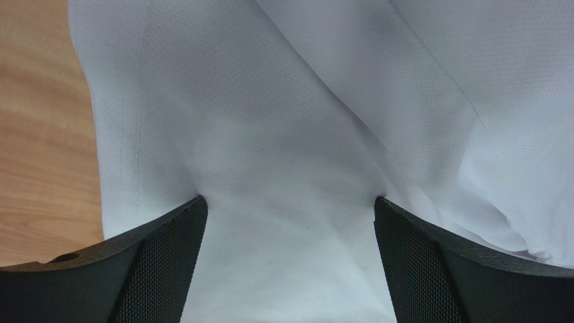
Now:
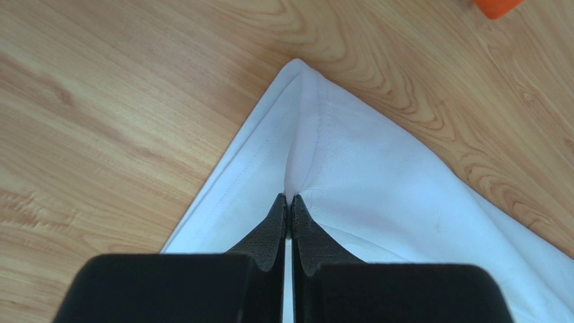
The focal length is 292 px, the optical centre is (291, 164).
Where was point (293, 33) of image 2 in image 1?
out of view
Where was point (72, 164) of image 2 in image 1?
out of view
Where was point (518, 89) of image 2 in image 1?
out of view
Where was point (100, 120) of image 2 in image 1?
out of view
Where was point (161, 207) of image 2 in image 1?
[47, 157]
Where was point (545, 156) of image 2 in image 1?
out of view
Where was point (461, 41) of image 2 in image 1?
out of view
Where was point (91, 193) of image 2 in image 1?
out of view
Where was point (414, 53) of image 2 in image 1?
out of view
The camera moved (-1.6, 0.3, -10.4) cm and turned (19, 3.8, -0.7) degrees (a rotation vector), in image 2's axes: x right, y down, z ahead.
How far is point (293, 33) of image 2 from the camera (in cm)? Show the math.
Same point in image 1: out of view, so can't triangulate
Depth by eye ≈ 18.2 cm
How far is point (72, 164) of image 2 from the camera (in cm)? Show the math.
Same point in image 1: out of view, so can't triangulate
Depth by eye ≈ 19.0 cm
